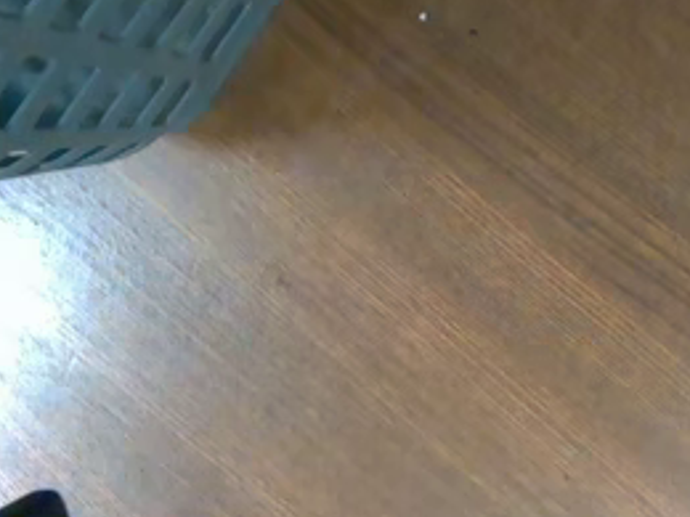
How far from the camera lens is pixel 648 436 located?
0.339 meters

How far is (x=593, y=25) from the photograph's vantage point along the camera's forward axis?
0.335 metres

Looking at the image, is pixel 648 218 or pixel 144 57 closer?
pixel 144 57

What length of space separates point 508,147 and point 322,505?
176mm

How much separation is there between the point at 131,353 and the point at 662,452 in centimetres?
23.8

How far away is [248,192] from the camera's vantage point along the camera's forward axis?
39.0 centimetres

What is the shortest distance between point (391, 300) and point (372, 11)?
0.403ft

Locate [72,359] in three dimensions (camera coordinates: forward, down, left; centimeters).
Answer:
(42.5, 4.6, 12.1)

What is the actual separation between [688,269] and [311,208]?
0.529 feet

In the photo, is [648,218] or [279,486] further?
[279,486]

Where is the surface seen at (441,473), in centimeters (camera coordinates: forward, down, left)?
(37.0, 9.2, -4.2)

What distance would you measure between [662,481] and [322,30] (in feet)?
0.777

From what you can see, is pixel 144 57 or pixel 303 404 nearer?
pixel 144 57

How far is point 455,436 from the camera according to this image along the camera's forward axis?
1.203ft

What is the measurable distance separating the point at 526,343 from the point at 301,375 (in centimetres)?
10.0

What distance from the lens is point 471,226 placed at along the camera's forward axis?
35.8 centimetres

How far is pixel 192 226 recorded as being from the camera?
0.400 meters

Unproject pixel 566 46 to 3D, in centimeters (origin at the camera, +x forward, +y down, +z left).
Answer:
(34.0, -8.7, -9.0)

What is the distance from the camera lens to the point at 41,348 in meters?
0.430

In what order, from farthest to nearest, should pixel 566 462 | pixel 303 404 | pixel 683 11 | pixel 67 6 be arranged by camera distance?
pixel 303 404 > pixel 566 462 > pixel 683 11 > pixel 67 6

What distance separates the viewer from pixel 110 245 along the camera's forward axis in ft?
1.359

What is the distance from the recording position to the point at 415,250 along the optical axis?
1.204 ft

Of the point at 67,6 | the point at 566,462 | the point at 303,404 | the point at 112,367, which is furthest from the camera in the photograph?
the point at 112,367
